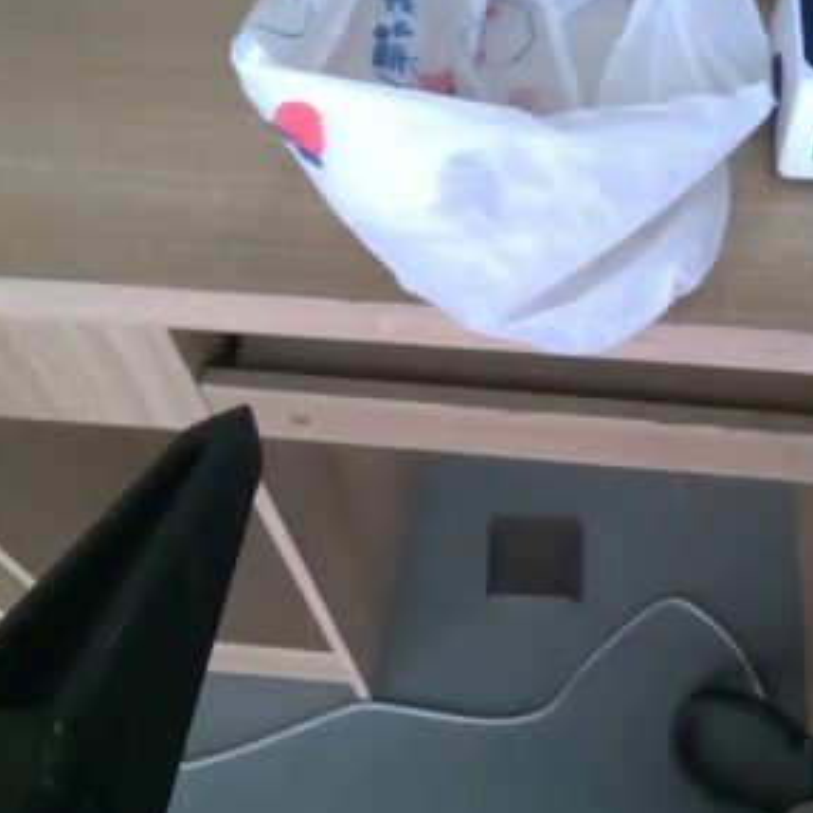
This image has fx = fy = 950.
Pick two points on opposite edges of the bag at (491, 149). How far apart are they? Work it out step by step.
Real size ~ 21.0 cm
Edges: (288, 149), (734, 149)
Size in the image = 734 - 288 = 446 px
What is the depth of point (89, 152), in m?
0.52
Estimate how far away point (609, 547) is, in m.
1.19
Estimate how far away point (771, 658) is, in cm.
111.0
